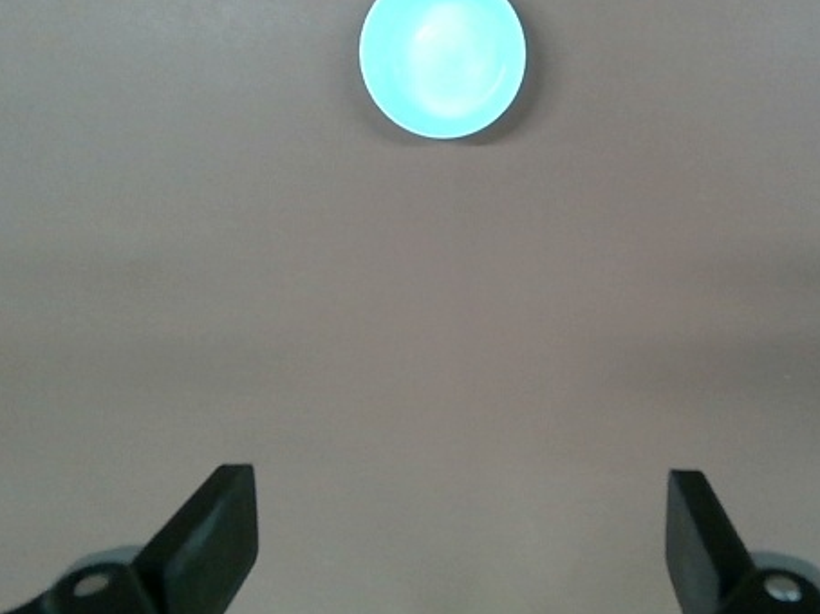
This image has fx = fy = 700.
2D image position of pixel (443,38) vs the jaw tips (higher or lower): higher
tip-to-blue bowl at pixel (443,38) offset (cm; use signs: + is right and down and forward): (-3.9, -16.2, 39.0)
